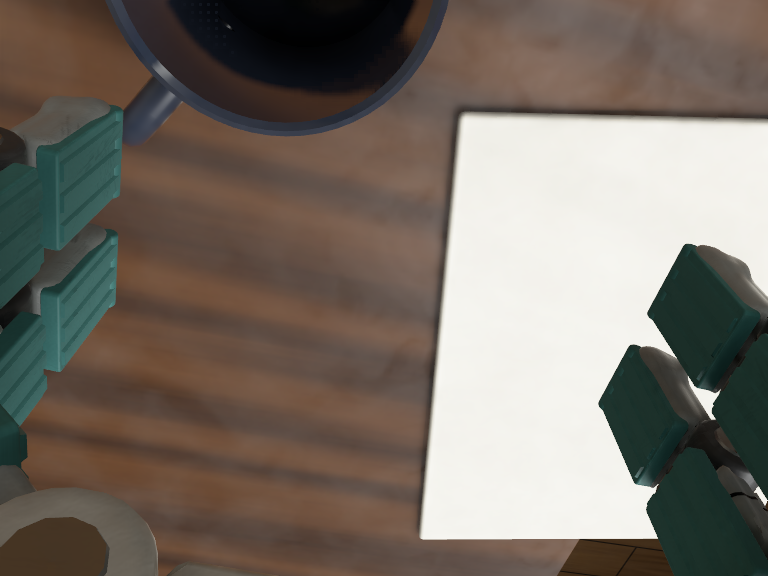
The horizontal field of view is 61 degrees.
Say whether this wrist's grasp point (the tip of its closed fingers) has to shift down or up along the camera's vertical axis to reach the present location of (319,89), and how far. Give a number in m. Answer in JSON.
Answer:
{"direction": "up", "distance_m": 0.060}

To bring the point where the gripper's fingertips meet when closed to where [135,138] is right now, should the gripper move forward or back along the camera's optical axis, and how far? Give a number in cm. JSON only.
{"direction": "forward", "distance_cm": 5.3}

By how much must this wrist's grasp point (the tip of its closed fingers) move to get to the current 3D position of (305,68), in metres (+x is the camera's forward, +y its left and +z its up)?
(0.085, 0.029, 0.075)

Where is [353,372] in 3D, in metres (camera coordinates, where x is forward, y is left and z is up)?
(0.356, 0.017, -0.046)

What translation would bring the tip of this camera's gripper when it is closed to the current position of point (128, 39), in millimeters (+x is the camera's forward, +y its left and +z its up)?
(23, 68, 62)

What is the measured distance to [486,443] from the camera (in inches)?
14.94

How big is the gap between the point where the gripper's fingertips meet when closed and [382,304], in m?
0.185

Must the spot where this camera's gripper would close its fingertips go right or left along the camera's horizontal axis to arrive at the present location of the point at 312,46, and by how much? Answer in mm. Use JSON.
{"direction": "left", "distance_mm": 30}

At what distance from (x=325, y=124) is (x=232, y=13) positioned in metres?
0.099

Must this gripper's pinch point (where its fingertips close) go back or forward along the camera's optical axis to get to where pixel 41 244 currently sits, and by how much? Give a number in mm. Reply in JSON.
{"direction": "back", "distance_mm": 41}

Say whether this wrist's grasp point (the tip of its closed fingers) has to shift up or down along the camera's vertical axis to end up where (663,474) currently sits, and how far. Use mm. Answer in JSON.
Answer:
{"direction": "down", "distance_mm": 44}

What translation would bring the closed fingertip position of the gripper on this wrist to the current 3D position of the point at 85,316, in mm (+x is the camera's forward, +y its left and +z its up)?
(-12, 64, -10)

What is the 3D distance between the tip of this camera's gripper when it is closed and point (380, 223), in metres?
0.163

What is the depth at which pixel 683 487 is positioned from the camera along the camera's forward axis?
127mm

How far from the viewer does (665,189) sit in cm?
29.8

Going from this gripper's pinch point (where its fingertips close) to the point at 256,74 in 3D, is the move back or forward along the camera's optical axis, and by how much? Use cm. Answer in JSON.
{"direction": "forward", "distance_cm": 6.9}

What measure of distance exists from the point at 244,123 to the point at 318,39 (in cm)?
9.2

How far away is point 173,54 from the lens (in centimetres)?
18.7

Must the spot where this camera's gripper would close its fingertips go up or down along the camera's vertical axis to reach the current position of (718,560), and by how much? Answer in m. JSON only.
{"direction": "down", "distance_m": 0.051}

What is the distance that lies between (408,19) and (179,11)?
2.84 inches
